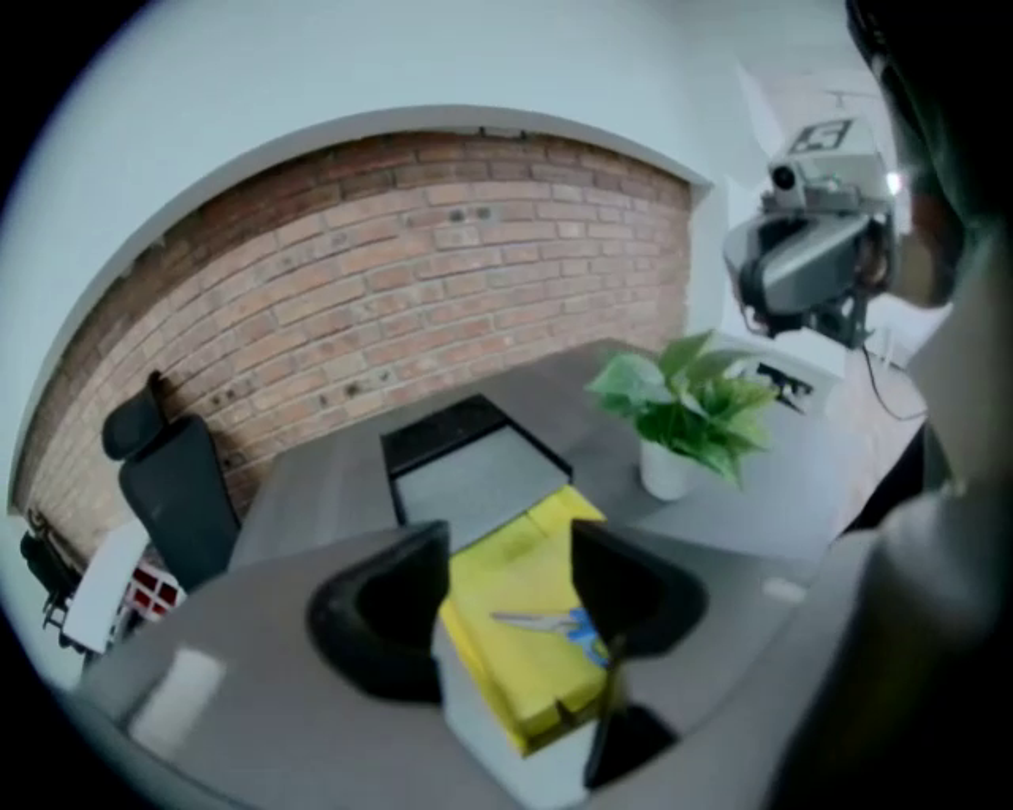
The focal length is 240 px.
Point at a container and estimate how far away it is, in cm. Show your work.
Pixel: (467, 473)
Edges: (393, 505), (533, 435)
Size in pixels = sqrt((533 - 393)^2 + (505 - 435)^2) = 157 px
True size: about 21.1 cm
Distance from the camera = focal length * true size / size in pixels = 240 * 21.1 / 157 = 32.3 cm
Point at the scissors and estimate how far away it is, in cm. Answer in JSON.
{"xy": [554, 625], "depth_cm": 17.0}
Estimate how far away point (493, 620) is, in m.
0.191
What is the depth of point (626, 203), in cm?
64.3
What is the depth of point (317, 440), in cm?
55.3
